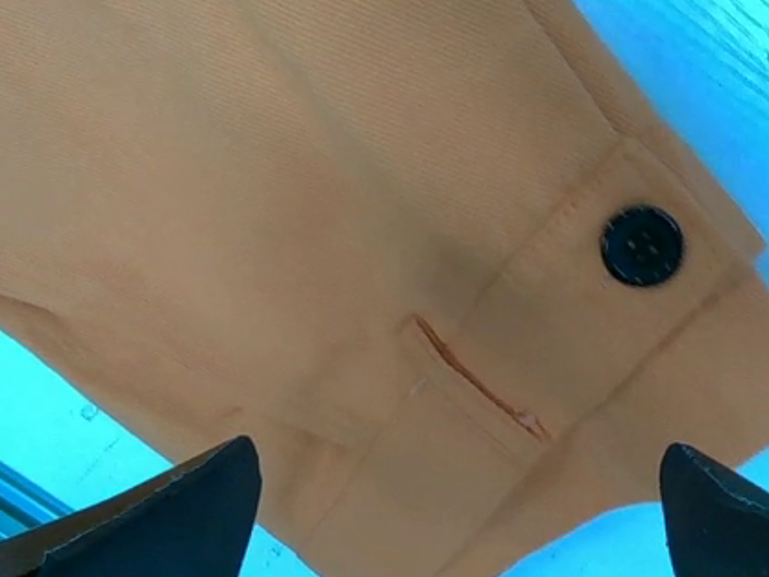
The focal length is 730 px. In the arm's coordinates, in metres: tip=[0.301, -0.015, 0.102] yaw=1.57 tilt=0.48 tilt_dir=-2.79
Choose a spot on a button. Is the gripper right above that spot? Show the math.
Button: at (640, 245)
Where the gripper would land: (505, 348)
Gap right in the picture ≈ 0.034 m
Gap up in the picture ≈ 0.033 m
Picture right, in the arm's axes = (cos(yaw), sin(yaw)) = (cos(1.57), sin(1.57)) = (0.001, 1.000)
Picture up, in the arm's axes = (-sin(yaw), cos(yaw)) = (-1.000, 0.001)
Move = gap right * picture right + gap up * picture up = 0.034 * (0.001, 1.000) + 0.033 * (-1.000, 0.001) = (-0.033, 0.034) m
New position = tip + move = (0.301, -0.015) + (-0.033, 0.034) = (0.268, 0.019) m
Length of the move = sqrt((-0.033)^2 + 0.034^2) = 0.047 m
Lined up (within 0.02 m)? 0.047 >= 0.02, so no
